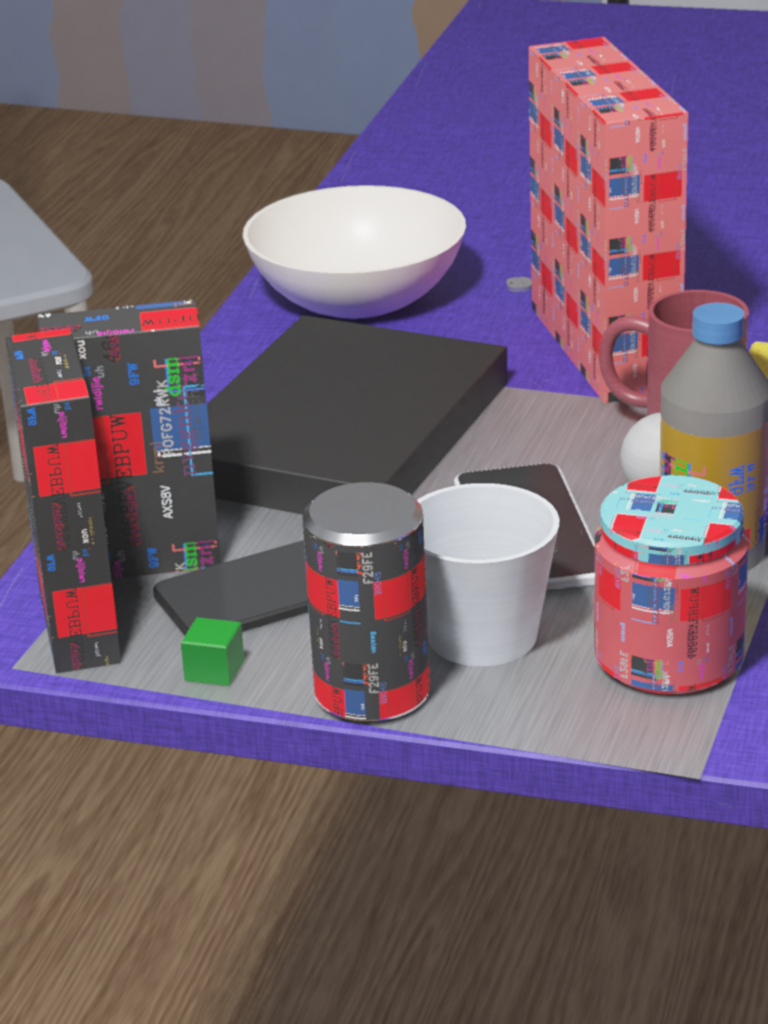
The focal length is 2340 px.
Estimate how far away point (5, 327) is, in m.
3.28
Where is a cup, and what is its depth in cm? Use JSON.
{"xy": [491, 591], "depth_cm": 132.1}
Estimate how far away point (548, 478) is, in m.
1.53
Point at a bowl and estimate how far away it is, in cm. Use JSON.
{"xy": [355, 244], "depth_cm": 185.6}
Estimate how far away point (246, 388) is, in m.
1.62
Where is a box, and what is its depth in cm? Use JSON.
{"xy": [64, 499], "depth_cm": 131.6}
